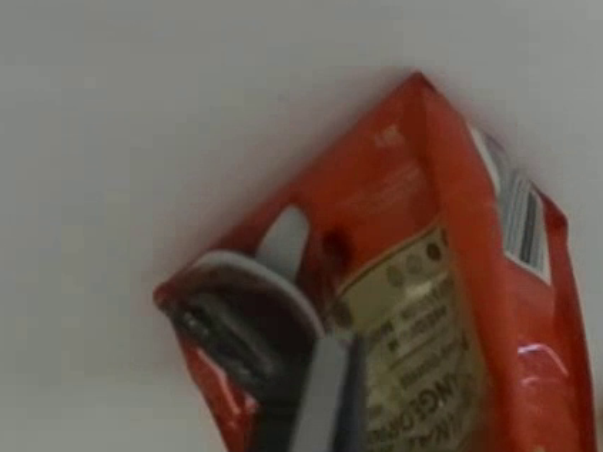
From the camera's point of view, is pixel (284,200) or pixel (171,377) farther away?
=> Pixel (171,377).
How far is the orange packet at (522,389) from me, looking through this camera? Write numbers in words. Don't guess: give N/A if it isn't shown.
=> Twenty-two centimetres.
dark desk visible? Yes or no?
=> No.
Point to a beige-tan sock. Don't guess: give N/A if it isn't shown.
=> N/A
